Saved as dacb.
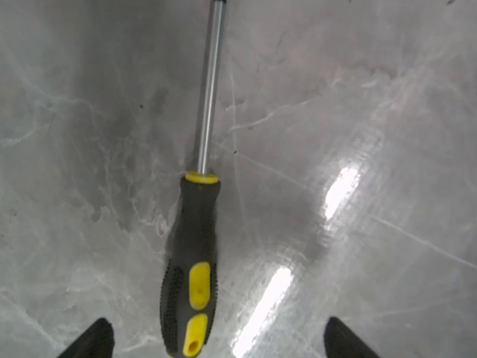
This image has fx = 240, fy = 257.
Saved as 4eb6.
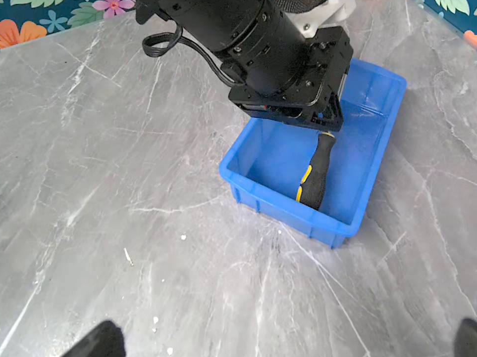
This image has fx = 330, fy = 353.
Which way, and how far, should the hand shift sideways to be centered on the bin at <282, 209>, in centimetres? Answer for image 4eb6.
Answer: 0.2 cm to the right
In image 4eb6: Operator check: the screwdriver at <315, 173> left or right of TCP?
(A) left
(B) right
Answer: (B)
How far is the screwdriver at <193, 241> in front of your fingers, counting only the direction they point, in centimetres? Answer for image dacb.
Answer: 2.0 cm
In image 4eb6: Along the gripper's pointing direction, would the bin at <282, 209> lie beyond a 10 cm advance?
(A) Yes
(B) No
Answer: (A)
